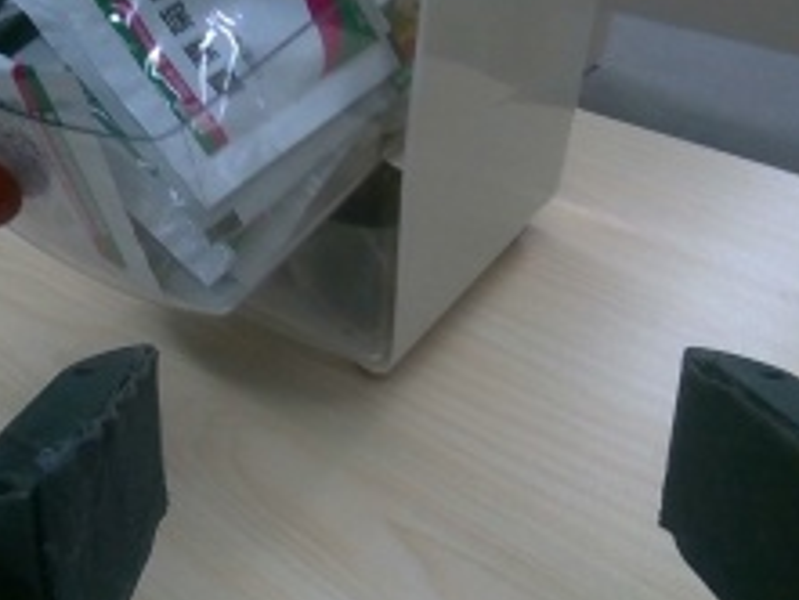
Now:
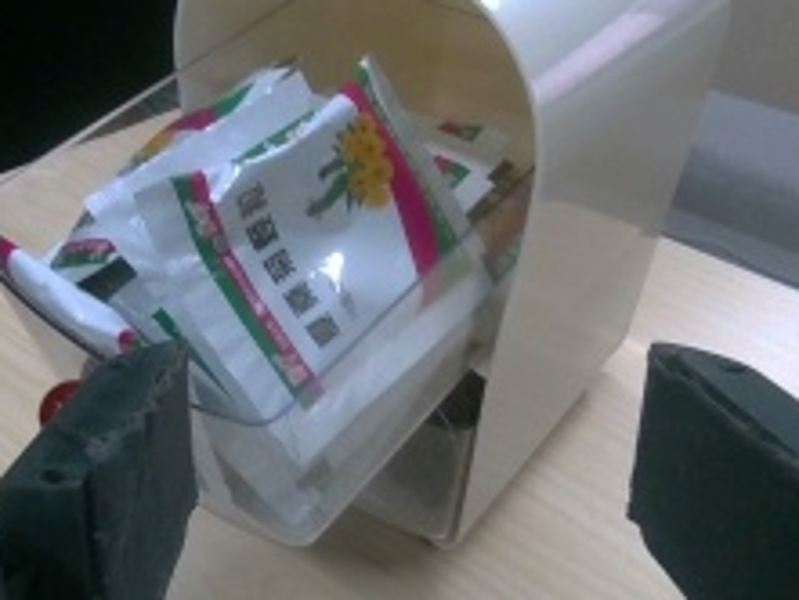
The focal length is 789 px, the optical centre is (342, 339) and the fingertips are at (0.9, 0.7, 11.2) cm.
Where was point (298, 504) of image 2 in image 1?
[210, 263]
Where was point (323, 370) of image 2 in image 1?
[227, 119]
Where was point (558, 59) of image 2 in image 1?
out of view
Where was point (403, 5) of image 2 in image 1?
out of view
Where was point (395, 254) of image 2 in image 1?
[296, 15]
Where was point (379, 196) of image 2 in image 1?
out of view
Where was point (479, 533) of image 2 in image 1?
[415, 364]
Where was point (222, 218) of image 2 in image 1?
out of view
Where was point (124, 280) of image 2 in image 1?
[26, 40]
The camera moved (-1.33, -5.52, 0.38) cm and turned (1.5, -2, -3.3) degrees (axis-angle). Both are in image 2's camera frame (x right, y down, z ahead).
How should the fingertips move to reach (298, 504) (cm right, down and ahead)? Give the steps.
Match in image 1: (210, 263)
Lens distortion: small
Without the rotation = (210, 263) rotated by (-1.5, 2, 3.3) degrees = (242, 278)
Shift in y = 278 - 504 = -226 px
Pixels from centre = 278 - 339 = -61 px
Depth = (focal length * move down - pixels from centre * move ahead) / shift = (789 * (-5.52) - (-61) * 0.38) / (-226) = (-4355.28 - (-23.18)) / (-226) = -4332.1 / (-226) = 19.2 cm
Right of the camera = (x - centre x) * depth / focal length = (298 - 342) * 19.2 / 789 = -1.1 cm
Down from the camera = (y - centre y) * depth / focal length = (504 - 339) * 19.2 / 789 = 4.0 cm
From the fingertips = (right, down, depth) - fingertips = (-1.1, 4.0, 19.2) - (0.9, 0.7, 11.2) = (-2.0, 3.3, 8.0) cm
Between the fingers? no
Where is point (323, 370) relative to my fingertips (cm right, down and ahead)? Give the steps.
Match in image 1: (227, 119)
Lens distortion: small
Without the rotation = (227, 119) rotated by (-1.5, 2, 3.3) degrees = (268, 137)
Shift in y = 137 - 370 = -233 px
Pixels from centre = 137 - 339 = -202 px
Depth = (focal length * move down - pixels from centre * move ahead) / shift = (789 * (-5.52) - (-202) * 0.38) / (-233) = (-4355.28 - (-76.76)) / (-233) = -4278.52 / (-233) = 18.4 cm
Right of the camera = (x - centre x) * depth / focal length = (323 - 342) * 18.4 / 789 = -0.4 cm
Down from the camera = (y - centre y) * depth / focal length = (370 - 339) * 18.4 / 789 = 0.7 cm
From the fingertips = (right, down, depth) - fingertips = (-0.4, 0.7, 18.4) - (0.9, 0.7, 11.2) = (-1.3, 0.0, 7.2) cm
Between the fingers? no
